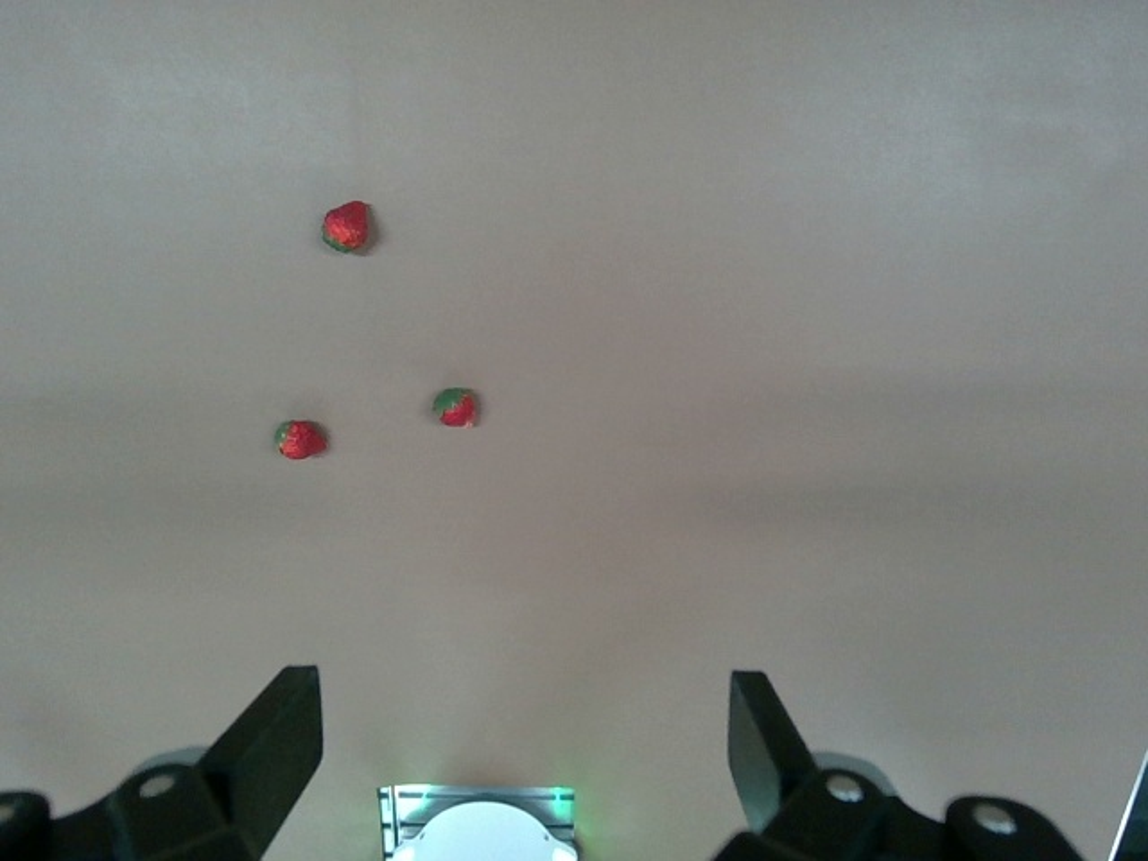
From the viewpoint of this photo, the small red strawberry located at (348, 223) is 19.8 inches away.
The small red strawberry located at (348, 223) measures 1.2 inches across.
